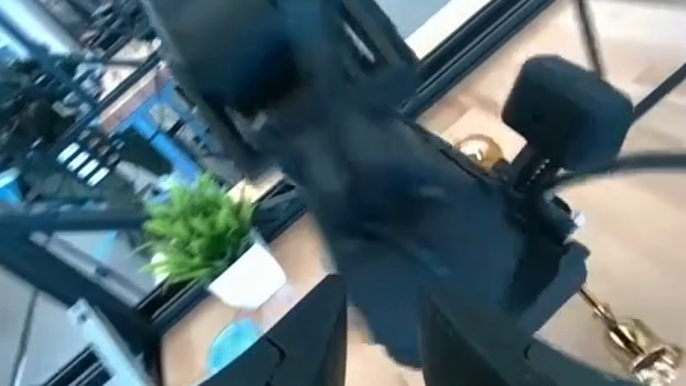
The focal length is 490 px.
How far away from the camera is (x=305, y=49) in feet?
0.61

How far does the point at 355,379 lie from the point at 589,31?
1.076 feet

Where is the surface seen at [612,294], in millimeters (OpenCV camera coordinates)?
(187, 70, 339)

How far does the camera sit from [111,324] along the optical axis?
22.55 inches

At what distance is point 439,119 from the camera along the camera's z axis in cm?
58.9

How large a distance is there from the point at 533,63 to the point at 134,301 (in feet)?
1.79

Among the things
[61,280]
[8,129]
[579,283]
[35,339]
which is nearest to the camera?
[579,283]

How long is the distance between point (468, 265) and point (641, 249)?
0.813ft

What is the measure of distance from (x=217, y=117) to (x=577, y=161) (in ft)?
0.57

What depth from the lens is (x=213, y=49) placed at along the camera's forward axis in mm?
181

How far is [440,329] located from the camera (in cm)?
8.9

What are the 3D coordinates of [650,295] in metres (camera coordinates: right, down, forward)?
(0.204, 0.068, 0.325)

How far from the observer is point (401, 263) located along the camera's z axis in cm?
16.1

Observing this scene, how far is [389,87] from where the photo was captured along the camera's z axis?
0.625 ft

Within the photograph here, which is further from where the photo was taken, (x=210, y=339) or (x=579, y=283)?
(x=210, y=339)

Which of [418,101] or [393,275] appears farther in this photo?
[418,101]

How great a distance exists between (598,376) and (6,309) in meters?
4.00

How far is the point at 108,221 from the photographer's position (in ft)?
1.76

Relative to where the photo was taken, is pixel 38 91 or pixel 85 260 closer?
pixel 85 260

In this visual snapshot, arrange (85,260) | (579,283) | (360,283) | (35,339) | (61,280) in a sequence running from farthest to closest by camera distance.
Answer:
(35,339), (85,260), (61,280), (579,283), (360,283)

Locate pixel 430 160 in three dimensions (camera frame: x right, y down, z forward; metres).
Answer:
(0.028, -0.010, 0.159)

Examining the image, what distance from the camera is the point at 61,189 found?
6.108 ft

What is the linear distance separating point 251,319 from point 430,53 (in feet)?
1.34
